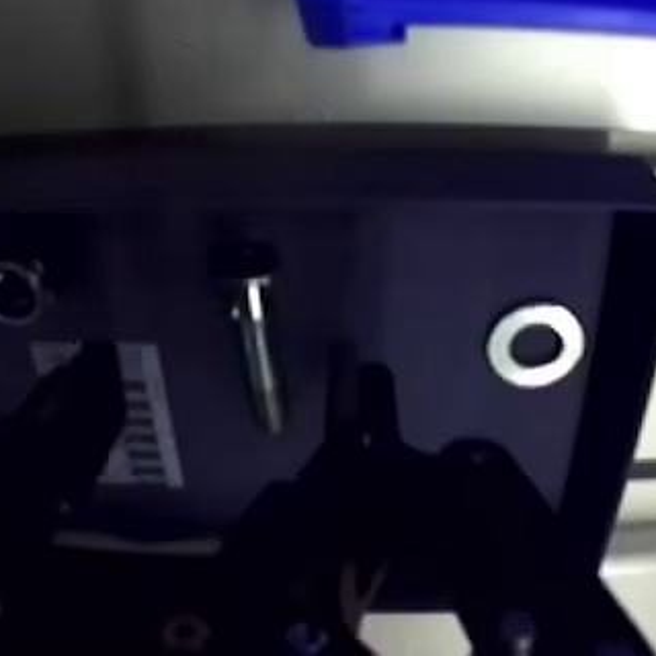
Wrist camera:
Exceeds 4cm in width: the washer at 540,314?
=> no
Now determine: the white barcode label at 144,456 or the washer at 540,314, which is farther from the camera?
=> the white barcode label
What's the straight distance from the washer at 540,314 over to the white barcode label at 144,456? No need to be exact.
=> ~0.11m
